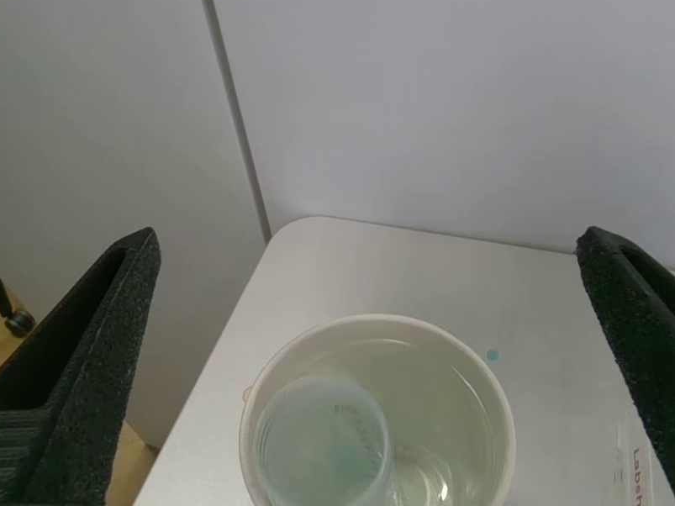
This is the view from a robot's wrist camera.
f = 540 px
the camera and the spot at pixel (391, 422) more than 14 centimeters apart? (yes/no)
Yes.
Is the spot at pixel (630, 505) farther from the camera than the spot at pixel (477, 119), or is it the other way around?
spot at pixel (477, 119)
Quick check: how far is the spot at pixel (229, 487) from the spot at pixel (662, 5), in centimeters? Roughly is fine.
27
